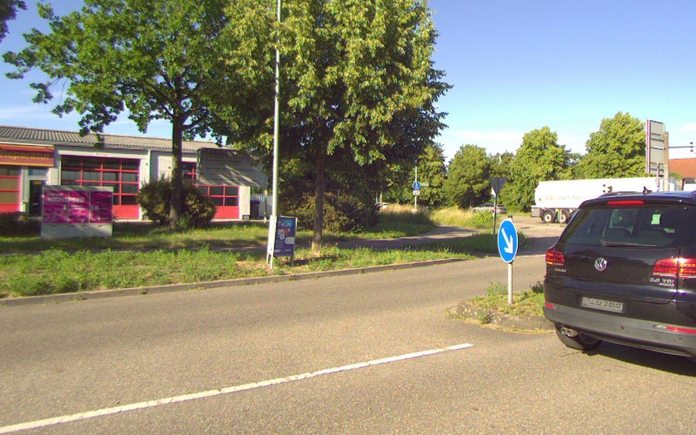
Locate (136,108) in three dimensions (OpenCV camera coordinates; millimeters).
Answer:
(-6905, -3443, 16560)

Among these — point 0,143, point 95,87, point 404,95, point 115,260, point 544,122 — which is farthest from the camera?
point 544,122

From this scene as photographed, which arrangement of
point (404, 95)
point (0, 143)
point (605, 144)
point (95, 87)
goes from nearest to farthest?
point (404, 95) < point (95, 87) < point (0, 143) < point (605, 144)

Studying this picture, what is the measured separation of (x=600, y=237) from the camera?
173 inches

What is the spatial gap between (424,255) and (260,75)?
6.66m

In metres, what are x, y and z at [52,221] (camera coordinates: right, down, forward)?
(-9.41, 0.11, 16.37)

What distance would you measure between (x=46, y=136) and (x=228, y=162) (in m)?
11.4

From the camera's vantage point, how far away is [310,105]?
12570 millimetres

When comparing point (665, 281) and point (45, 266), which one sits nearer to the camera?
point (665, 281)

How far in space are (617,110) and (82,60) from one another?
61.7 metres

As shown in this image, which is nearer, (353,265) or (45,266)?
(45,266)

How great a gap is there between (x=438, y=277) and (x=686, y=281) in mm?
6802

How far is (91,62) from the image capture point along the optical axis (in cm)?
1652

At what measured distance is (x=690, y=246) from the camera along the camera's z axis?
12.9 ft

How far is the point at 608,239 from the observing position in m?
4.33

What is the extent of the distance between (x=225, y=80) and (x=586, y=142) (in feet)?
197

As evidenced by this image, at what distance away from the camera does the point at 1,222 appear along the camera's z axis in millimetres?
17520

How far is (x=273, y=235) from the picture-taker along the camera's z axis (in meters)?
11.7

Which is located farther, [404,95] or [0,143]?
[0,143]

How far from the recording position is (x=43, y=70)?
16972 millimetres

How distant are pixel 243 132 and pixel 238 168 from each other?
10.6 m

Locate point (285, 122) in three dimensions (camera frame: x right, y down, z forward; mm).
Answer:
(-1564, -2313, 12585)

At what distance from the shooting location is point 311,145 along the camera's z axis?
529 inches
